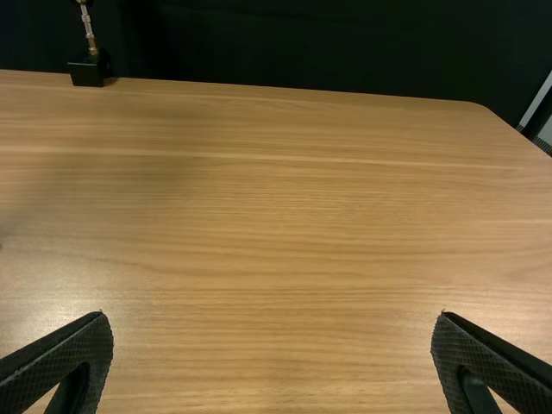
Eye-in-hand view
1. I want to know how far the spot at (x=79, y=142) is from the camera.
About 39.9 cm
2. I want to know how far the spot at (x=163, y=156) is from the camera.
About 39.3 cm
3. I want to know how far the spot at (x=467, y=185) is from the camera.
About 40.7 cm
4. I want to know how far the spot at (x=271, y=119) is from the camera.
About 49.1 cm
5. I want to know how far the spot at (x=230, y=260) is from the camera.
About 28.3 cm
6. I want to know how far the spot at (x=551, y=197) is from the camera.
About 40.4 cm
